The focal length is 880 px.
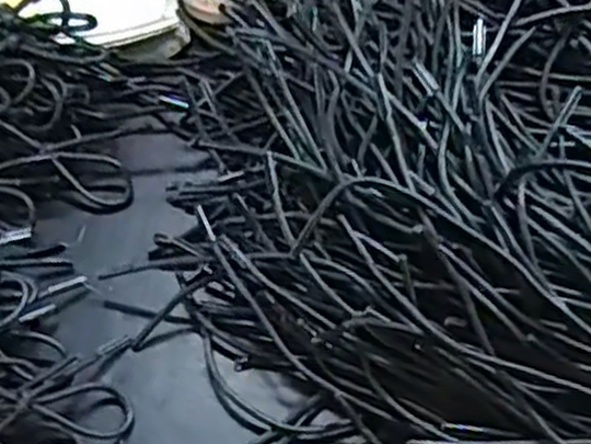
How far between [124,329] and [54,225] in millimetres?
53

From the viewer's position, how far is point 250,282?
30.8 centimetres

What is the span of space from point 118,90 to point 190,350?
127mm

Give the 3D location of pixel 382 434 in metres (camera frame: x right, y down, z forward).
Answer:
(0.030, 0.072, 0.294)

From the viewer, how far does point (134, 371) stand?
315mm

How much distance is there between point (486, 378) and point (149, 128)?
0.170m

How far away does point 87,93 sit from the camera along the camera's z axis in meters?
0.374

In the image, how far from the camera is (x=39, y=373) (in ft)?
0.987

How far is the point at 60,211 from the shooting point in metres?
0.356

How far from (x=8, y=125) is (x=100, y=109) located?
4.0 cm

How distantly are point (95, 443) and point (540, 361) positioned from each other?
15.2cm

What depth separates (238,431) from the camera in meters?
0.302

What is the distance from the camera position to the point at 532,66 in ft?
1.154

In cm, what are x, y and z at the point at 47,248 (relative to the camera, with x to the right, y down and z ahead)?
(-9.6, 1.1, 34.2)

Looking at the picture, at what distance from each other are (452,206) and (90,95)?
0.549ft

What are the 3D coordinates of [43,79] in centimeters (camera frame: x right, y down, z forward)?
(-10.0, -5.6, 35.7)

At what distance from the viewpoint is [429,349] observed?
0.288 meters

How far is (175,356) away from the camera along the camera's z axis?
1.039ft
